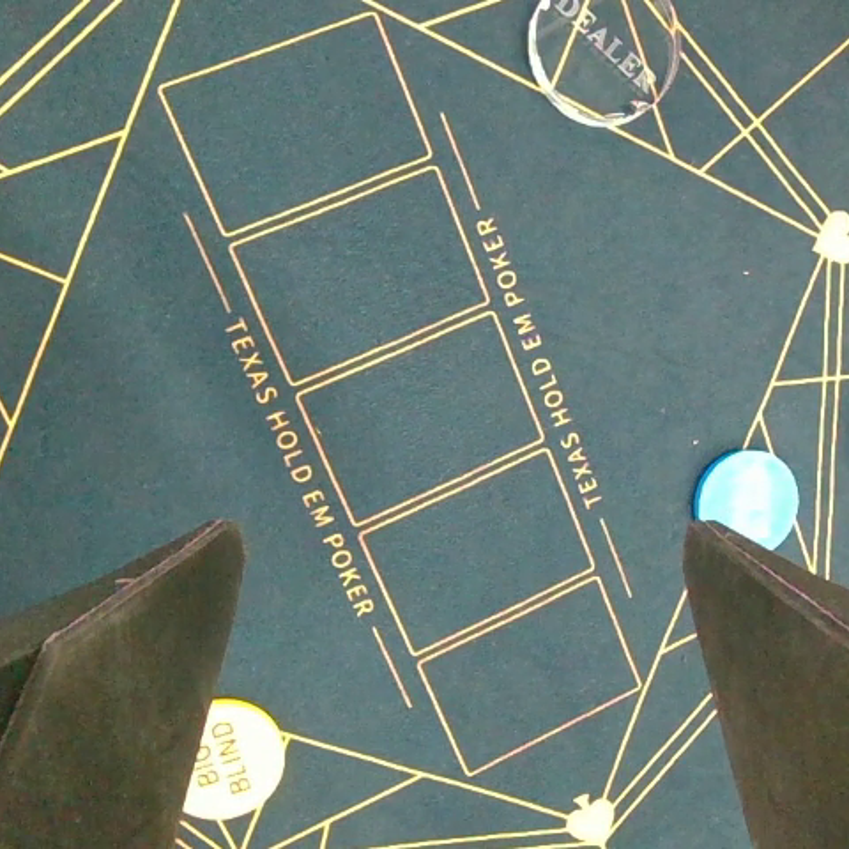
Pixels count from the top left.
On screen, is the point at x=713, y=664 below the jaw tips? Yes.
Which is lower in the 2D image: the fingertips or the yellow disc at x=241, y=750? In the 2D image, the yellow disc at x=241, y=750 appears lower than the fingertips.
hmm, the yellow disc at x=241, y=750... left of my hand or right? From what I can see, left.
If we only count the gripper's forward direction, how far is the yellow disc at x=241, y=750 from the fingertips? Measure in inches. Close to 0.7 inches.
